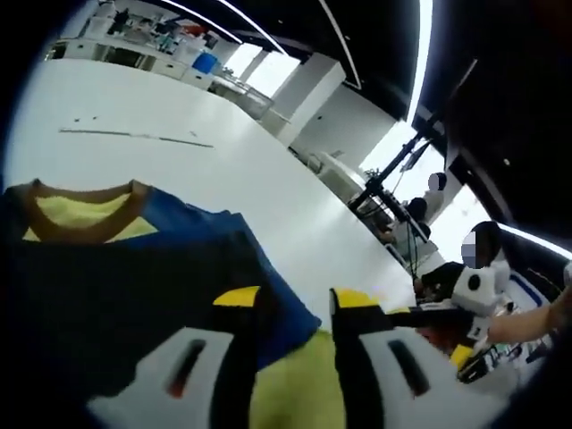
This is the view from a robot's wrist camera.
Input: Give me the depth of the surface at x=148, y=130. Use a full sentence.
Output: From where the picture was taken, the surface at x=148, y=130 is about 0.7 ft away.
Input: I'd like the distance from the camera to the white pillar seen at x=308, y=94. Use a full sentence.
Output: The distance from the camera to the white pillar seen at x=308, y=94 is 12.3 ft.
Input: distance from the blue container seen at x=205, y=62 to the surface at x=148, y=130? Use a full sentence.
Output: The straight-line distance between the blue container seen at x=205, y=62 and the surface at x=148, y=130 is 7.7 ft.
Input: I want to know how far the blue container seen at x=205, y=62 is from the camera. Use a full sentence.
Output: The picture puts the blue container seen at x=205, y=62 at a depth of 5.2 ft.
Input: Is the white table seen at x=179, y=134 farther from the camera than the surface at x=341, y=79, or is it the other way around? Use a full sentence.
Output: Between the white table seen at x=179, y=134 and the surface at x=341, y=79, the one lying at greater depth is the surface at x=341, y=79.
Input: How much distance separates the camera from the surface at x=343, y=56? Use a full sentence.
Output: Seen from the camera, the surface at x=343, y=56 lies at a depth of 10.2 ft.
